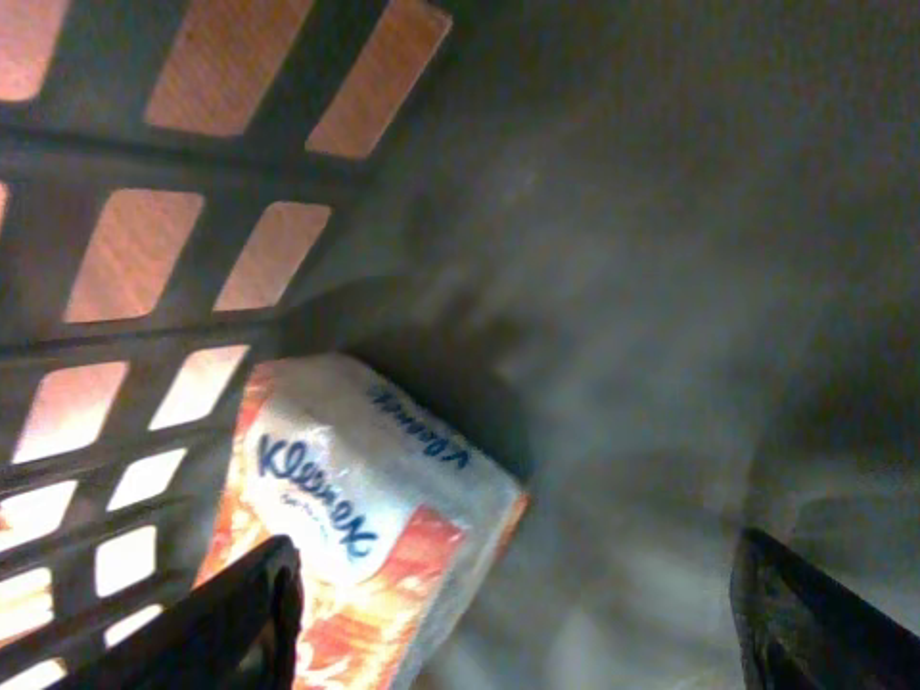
**Question:** How far does the arm still need to advance before the fingertips are even with the packet?
**Answer:** 14 millimetres

**Question:** Please state the horizontal and vertical adjustment that aligns the gripper's axis with the packet.
(A) 27 millimetres to the right, 6 millimetres up
(B) 27 millimetres to the left, 6 millimetres up
**Answer:** B

